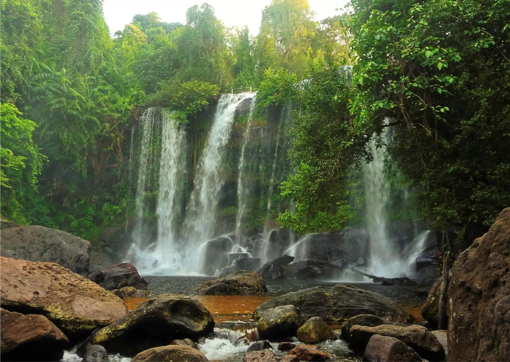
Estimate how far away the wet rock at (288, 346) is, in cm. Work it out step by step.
Edge pixels: (278, 345), (296, 345)
Actual size ≈ 31.7 cm
Apparent size = 296 − 278 = 18 px
Focal length ≈ 410 px
Distance = focal length × actual size ÷ apparent size = 410 × 31.7 ÷ 18 = 722.1 cm
